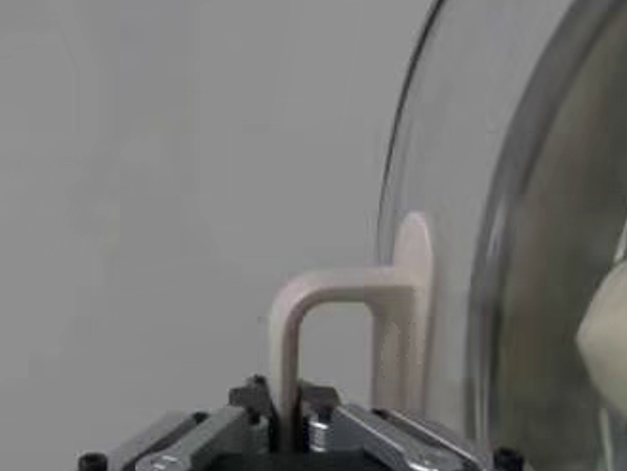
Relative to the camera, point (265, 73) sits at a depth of 0.515 metres.
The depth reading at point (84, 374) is 0.513 metres.
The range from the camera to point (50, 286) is 0.506 metres.
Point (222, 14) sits 0.507 metres from the camera.
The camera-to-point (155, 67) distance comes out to 0.503 metres.
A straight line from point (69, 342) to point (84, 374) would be 0.031 metres long.
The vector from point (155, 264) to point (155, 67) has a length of 0.161 metres.
